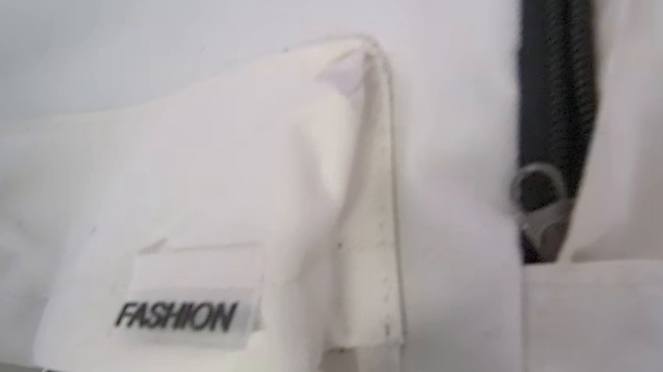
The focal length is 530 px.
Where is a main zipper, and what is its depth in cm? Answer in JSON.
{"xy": [552, 56], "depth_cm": 10.9}
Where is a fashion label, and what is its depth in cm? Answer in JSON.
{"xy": [192, 309], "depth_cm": 12.8}
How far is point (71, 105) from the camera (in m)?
0.165
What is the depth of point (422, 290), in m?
0.125
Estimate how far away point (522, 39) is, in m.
0.112
